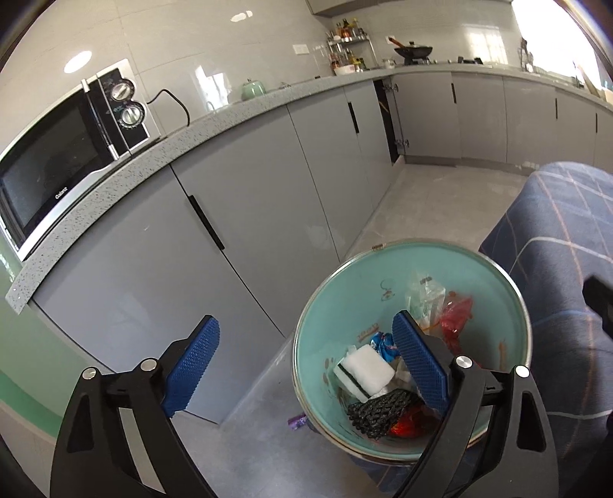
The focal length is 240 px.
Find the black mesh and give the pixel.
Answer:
(379, 415)

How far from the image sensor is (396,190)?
4.775 feet

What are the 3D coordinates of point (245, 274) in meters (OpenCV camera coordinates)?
(-0.156, 0.063, 0.619)

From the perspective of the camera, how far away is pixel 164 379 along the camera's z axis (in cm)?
6.2

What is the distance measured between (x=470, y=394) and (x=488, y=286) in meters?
0.20

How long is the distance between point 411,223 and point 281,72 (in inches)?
50.22

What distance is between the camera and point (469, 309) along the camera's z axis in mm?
219

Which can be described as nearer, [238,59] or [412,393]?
[412,393]

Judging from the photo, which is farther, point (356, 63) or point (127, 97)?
point (356, 63)

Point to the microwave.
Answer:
(46, 168)

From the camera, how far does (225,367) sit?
609 millimetres

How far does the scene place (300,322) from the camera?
0.22 m

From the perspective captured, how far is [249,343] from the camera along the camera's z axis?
0.68 m

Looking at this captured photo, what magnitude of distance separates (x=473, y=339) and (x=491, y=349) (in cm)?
3.6

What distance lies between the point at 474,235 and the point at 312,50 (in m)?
1.79

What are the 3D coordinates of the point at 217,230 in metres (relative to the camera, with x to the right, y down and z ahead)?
(-0.201, -0.048, 0.530)

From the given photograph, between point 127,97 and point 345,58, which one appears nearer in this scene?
point 127,97

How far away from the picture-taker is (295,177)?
2.326 ft

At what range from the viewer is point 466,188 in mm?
1251
